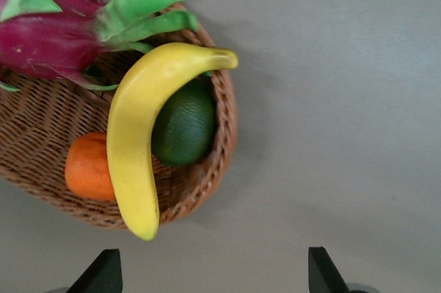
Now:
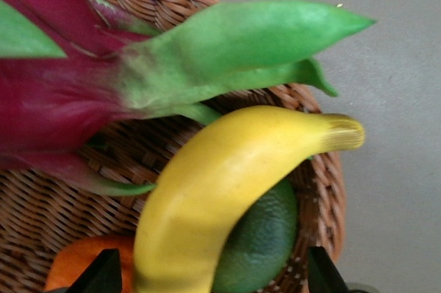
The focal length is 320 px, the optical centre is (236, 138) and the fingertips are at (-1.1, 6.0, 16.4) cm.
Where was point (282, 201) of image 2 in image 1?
[198, 103]
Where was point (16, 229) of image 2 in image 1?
[55, 133]
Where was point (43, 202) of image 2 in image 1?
[69, 116]
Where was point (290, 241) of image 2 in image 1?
[204, 130]
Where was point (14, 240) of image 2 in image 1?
[53, 140]
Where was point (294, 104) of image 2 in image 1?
[199, 44]
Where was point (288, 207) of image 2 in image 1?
[203, 108]
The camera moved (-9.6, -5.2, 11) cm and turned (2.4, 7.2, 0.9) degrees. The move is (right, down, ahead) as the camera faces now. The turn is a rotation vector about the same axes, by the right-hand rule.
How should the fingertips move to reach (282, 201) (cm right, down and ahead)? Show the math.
In image 1: (198, 103)
Lens distortion: small
Corrected for the turn = (198, 103) rotated by (-2.4, -7.2, -0.9) degrees = (156, 117)
Disparity in x = 156 - 282 = -126 px
Pixels from centre = 156 - 236 = -80 px
Depth = (focal length · move right - pixels from centre · move ahead) / disparity = (320 · (-9.6) - (-80) · 11) / (-126) = (-3072 - (-880)) / (-126) = -2192 / (-126) = 17.4 cm
Right of the camera = (x - centre x) · depth / focal length = (282 - 236) · 17.4 / 320 = 2.5 cm
Down from the camera = (y - centre y) · depth / focal length = (201 - 138) · 17.4 / 320 = 3.4 cm
Offset = (right, down, depth) - fingertips = (2.5, 3.4, 17.4) - (-1.1, 6.0, 16.4) = (3.6, -2.6, 1.0) cm
Between the fingers? no
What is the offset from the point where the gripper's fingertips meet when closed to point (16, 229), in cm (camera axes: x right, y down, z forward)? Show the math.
In image 1: (55, 133)
Lens distortion: small
Corrected for the turn = (55, 133) rotated by (-2.4, -7.2, -0.9) degrees = (-3, 150)
Disparity in y = 150 - 229 = -79 px
Pixels from centre = 150 - 138 = 12 px
Depth = (focal length · move down - pixels from centre · move ahead) / disparity = (320 · (-5.2) - 12 · 11) / (-79) = (-1664 - 132) / (-79) = -1796 / (-79) = 22.7 cm
Right of the camera ≈ -15.8 cm
Down from the camera ≈ 6.5 cm
Offset = (right, down, depth) - fingertips = (-15.8, 6.5, 22.7) - (-1.1, 6.0, 16.4) = (-14.7, 0.5, 6.3) cm
Between the fingers? no
